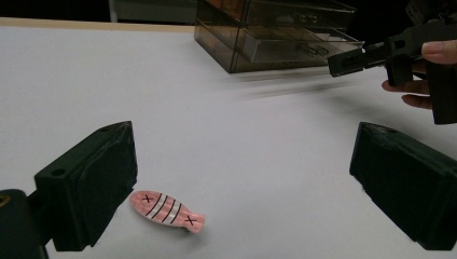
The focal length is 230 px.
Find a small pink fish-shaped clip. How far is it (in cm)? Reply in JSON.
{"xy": [154, 204], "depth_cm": 15.9}
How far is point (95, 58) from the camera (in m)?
0.299
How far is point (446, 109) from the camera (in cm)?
26.2
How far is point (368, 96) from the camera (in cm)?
39.5
